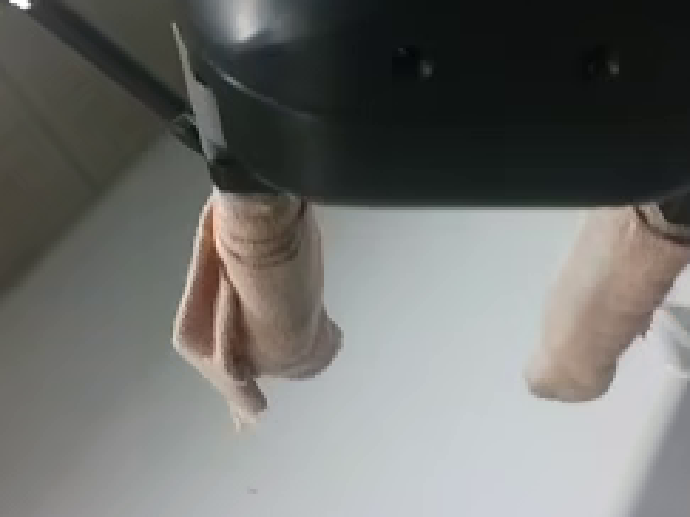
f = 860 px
Could you check if the surface at [367, 259] is closer to the camera than 0.7 m? Format: JSON
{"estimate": false}
Pick the farther one: the surface at [404, 370] or the surface at [160, 29]. Format: JSON
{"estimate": "surface at [160, 29]"}
What's the z-distance of the surface at [188, 447] from the camera, in metres? Format: JSON
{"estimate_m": 1.61}
